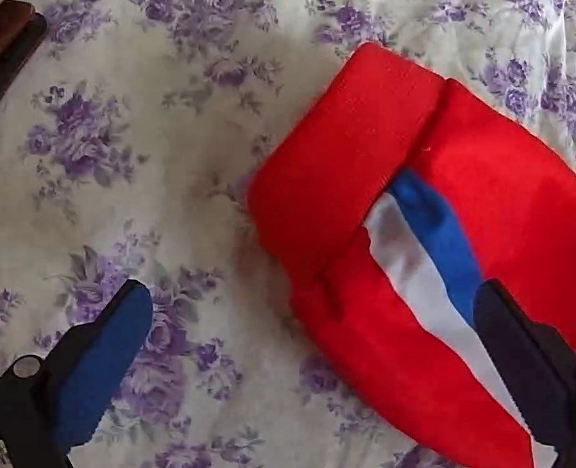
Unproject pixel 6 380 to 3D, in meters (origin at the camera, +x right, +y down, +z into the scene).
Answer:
(-0.059, 0.034, 0.064)

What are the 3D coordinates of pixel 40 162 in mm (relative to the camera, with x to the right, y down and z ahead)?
(-110, -27, 148)

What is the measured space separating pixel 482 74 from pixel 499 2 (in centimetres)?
8.4

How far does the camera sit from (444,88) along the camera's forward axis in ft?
0.411

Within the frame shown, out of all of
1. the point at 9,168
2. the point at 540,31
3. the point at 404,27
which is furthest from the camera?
the point at 540,31

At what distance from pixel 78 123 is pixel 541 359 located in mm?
190

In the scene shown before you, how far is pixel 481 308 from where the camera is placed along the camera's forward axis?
0.101 metres

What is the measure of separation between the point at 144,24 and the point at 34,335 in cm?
15.6

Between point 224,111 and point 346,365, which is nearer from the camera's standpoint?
point 346,365

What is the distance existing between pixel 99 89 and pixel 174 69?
0.038 metres

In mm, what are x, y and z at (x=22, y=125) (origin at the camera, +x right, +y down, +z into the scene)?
(-126, -45, 150)

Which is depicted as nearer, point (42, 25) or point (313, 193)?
point (313, 193)

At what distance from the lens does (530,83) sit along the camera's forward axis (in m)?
0.214

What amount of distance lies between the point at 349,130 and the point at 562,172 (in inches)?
4.83

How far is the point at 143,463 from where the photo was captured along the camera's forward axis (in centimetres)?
13.4

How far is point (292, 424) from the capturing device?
149 millimetres

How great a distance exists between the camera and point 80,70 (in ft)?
0.530

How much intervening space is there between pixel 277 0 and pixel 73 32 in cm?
11.3

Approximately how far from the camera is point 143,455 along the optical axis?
135 millimetres

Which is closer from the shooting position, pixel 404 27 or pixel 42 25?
pixel 42 25

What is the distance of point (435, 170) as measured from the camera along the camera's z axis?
123 millimetres

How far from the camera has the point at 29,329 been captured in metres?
0.133

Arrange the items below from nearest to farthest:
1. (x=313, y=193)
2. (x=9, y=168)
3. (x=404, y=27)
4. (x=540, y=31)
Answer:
(x=313, y=193)
(x=9, y=168)
(x=404, y=27)
(x=540, y=31)
